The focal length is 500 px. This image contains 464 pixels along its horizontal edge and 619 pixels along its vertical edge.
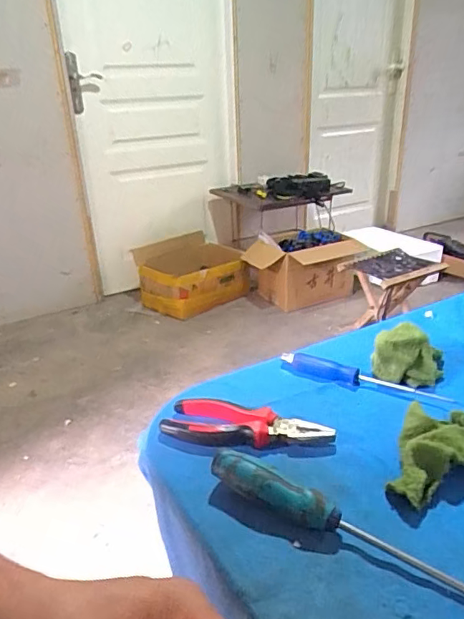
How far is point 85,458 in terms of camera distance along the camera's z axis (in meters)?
1.39

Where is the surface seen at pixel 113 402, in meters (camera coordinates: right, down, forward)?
(-0.385, 0.302, 1.633)

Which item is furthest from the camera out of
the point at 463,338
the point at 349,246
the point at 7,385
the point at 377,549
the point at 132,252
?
the point at 132,252

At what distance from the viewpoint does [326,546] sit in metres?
0.36

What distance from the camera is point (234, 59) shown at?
2207 mm

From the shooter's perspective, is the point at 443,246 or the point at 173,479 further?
the point at 443,246

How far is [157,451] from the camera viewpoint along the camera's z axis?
1.515ft

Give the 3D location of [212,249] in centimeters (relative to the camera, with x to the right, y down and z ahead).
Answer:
(-9.4, -28.8, 240.8)

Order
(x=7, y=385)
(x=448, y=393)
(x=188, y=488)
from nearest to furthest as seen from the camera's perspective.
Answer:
(x=188, y=488) < (x=448, y=393) < (x=7, y=385)

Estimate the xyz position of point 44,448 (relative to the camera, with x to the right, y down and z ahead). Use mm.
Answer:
(-533, 395, 1433)

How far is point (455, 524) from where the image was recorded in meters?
0.37

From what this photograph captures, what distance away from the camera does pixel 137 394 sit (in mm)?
1670

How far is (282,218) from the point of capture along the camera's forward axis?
2693mm

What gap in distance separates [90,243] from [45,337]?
48.2 centimetres

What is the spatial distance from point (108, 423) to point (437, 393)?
1.20m

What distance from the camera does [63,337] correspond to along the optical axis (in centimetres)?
206.4

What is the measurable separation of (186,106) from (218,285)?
0.87 m

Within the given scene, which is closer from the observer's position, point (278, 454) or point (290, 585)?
point (290, 585)

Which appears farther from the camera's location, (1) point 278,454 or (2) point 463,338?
(2) point 463,338

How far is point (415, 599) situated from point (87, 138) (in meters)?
2.12

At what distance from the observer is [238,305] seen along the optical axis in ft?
7.51

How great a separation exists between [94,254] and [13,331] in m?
0.49

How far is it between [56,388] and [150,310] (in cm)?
63.5
